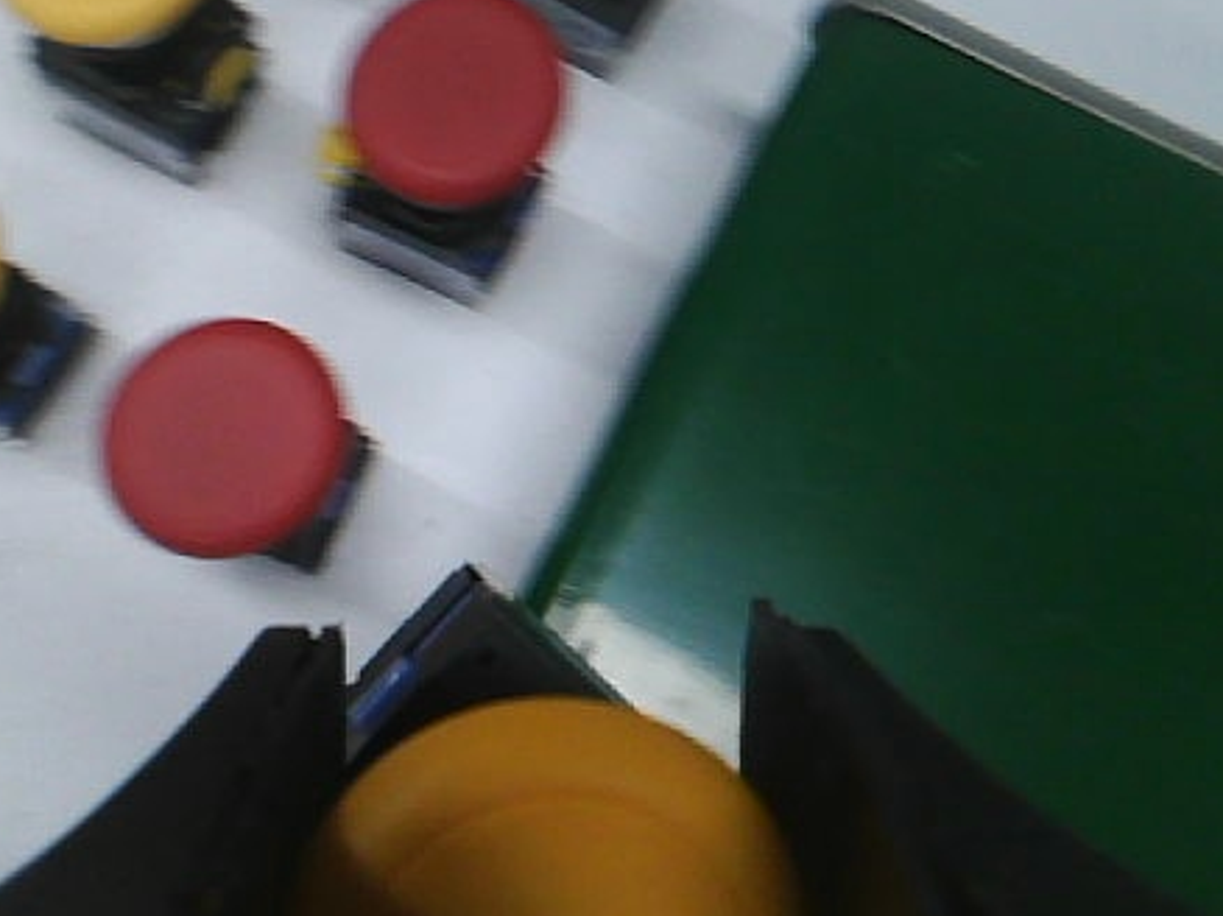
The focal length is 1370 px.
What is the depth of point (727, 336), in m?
0.226
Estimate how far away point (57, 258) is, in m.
0.288
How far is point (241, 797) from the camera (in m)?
0.089
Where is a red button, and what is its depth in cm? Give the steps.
Location: (453, 118)
Opposite edges: (350, 97), (559, 97)
Apparent size = 559 - 350 = 209 px
Physical size: about 3.4 cm
Depth = focal length * physical size / apparent size = 1370 * 3.4 / 209 = 22.3 cm
